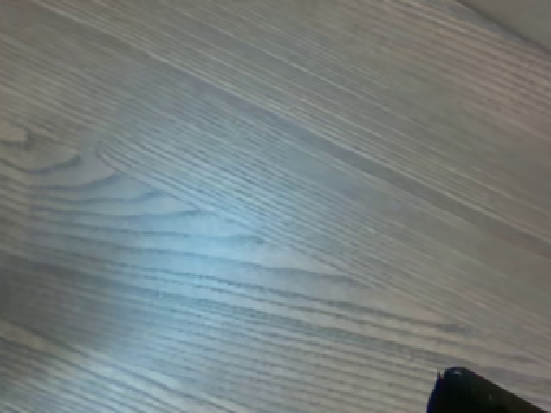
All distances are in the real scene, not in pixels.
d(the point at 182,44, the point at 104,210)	0.137 meters.
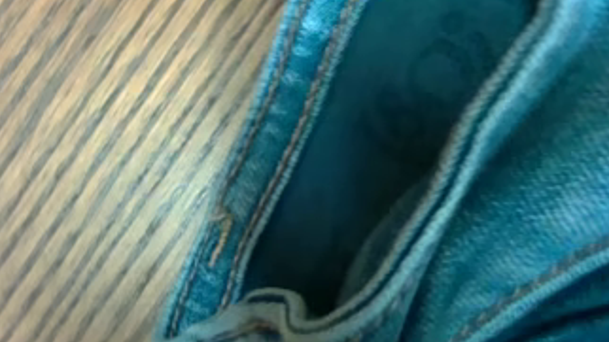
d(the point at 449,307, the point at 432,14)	0.043 meters.
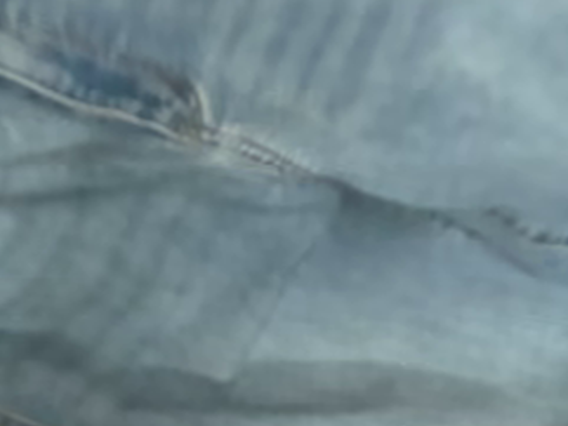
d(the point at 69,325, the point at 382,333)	0.167 meters.
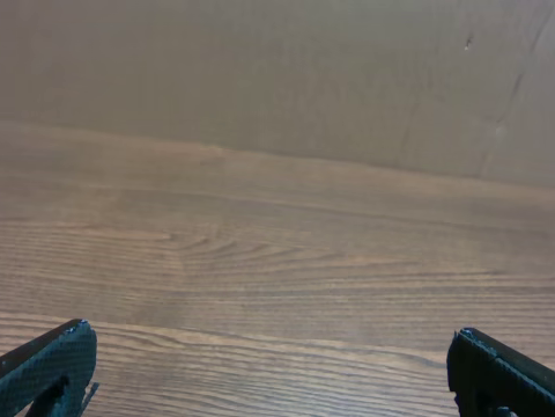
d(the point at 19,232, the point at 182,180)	0.194 meters.
